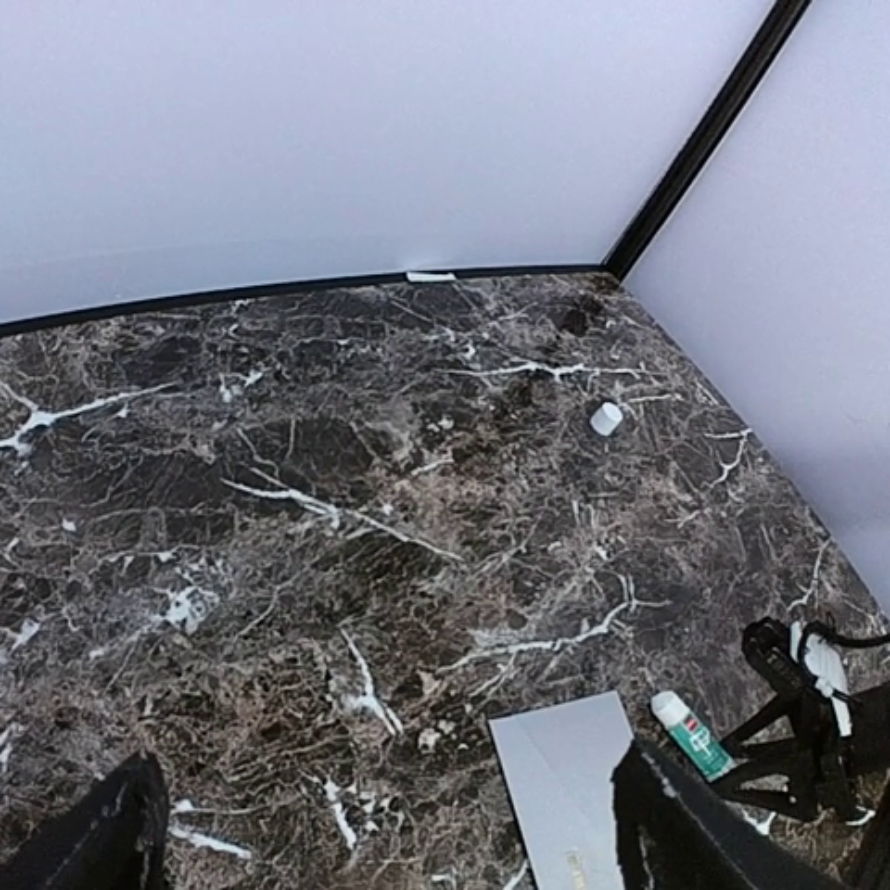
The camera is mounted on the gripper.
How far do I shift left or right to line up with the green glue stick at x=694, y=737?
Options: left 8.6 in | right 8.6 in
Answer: right 8.6 in
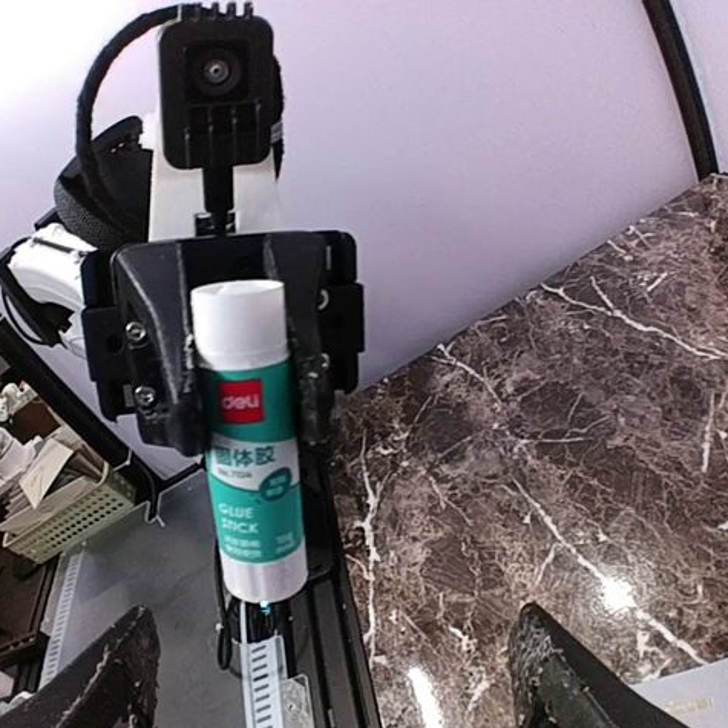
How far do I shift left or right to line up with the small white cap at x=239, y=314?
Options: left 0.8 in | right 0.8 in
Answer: left 0.8 in
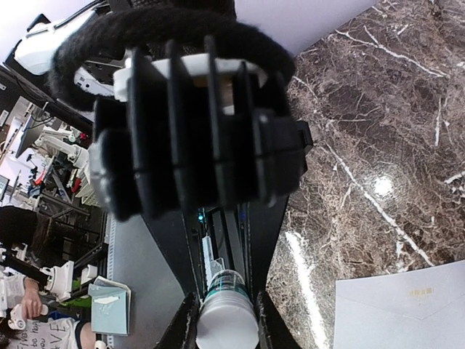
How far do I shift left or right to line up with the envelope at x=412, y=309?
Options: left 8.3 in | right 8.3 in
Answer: right 8.3 in
